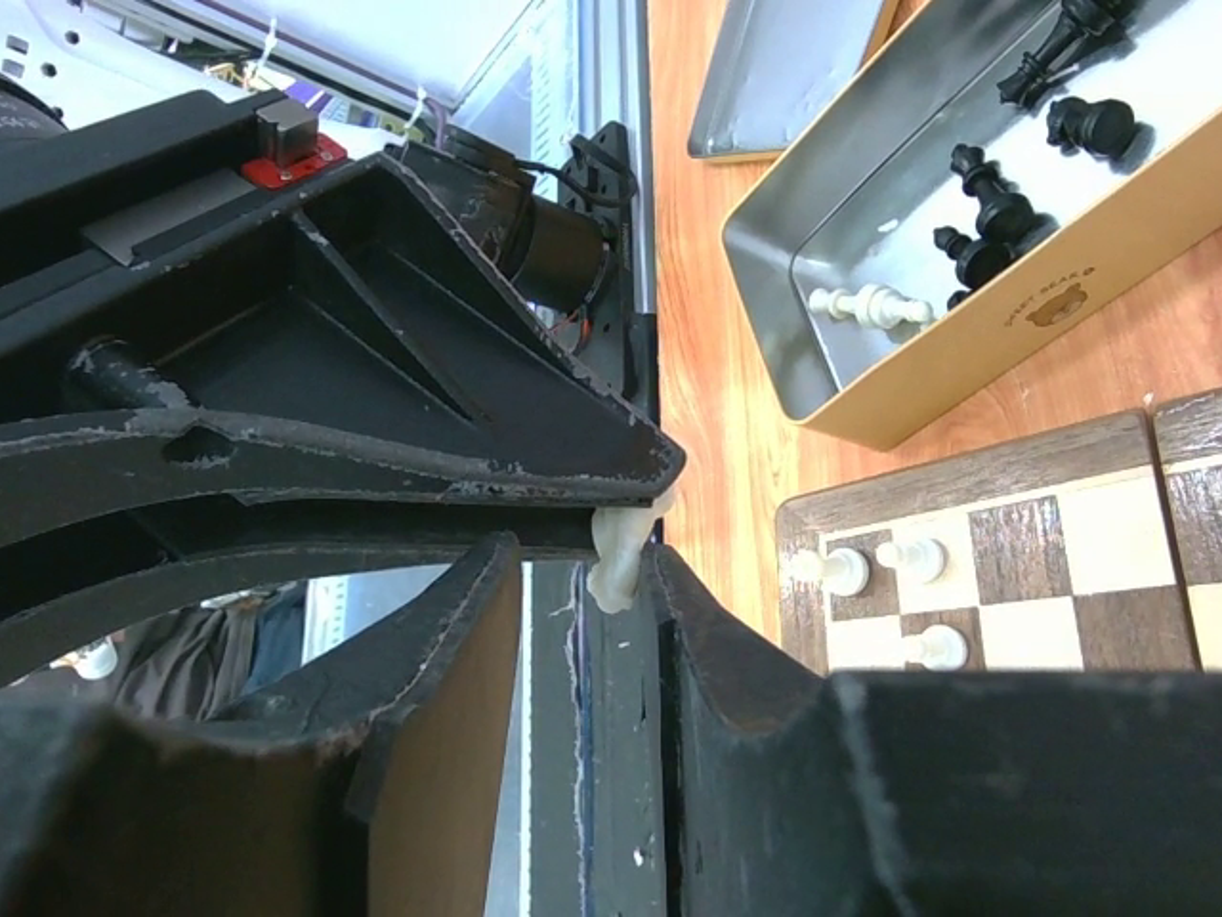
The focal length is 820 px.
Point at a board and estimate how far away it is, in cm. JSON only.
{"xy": [1054, 591], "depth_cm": 24.5}
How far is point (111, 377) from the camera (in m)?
0.115
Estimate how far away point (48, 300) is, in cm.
11.2
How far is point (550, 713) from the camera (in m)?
0.483
